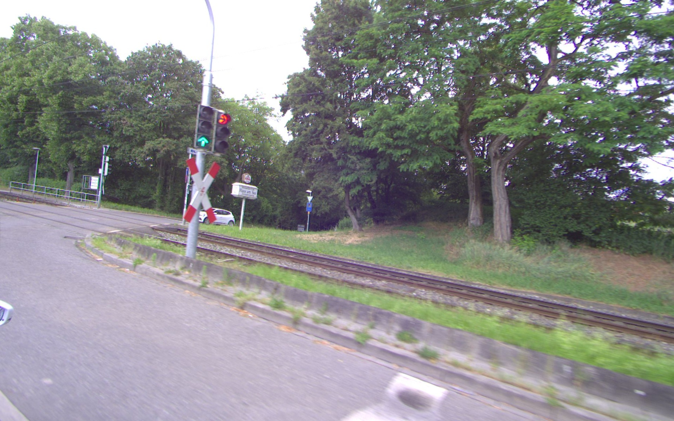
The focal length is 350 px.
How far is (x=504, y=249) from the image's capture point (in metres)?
15.8

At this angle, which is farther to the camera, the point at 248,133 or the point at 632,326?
the point at 248,133

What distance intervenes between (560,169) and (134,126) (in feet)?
93.5

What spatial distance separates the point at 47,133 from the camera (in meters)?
29.9

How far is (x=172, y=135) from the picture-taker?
95.0 feet

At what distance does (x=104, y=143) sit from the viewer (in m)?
28.2

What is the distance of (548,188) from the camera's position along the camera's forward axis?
1533cm

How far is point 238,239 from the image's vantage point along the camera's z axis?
17.2m

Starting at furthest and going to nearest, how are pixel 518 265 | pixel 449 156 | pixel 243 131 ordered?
pixel 243 131, pixel 449 156, pixel 518 265

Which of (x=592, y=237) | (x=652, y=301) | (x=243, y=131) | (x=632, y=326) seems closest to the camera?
(x=632, y=326)

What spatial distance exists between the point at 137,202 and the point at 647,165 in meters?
37.3

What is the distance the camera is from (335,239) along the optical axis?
19828 millimetres

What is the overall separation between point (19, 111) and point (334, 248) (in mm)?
35049

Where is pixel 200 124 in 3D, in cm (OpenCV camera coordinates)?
(-1162, -778, 2921)

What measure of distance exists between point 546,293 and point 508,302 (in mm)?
1839

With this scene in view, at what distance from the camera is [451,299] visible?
940 cm

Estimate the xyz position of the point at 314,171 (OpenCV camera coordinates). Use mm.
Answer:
(-1507, -2946, 21656)

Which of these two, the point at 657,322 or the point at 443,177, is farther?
the point at 443,177

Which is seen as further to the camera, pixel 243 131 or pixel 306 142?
pixel 243 131

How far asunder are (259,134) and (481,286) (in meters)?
32.0

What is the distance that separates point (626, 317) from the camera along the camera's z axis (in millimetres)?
9253

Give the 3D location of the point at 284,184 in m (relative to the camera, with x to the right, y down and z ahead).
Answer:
(-7.11, -4.51, 45.87)

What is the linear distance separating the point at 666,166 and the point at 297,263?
1747cm
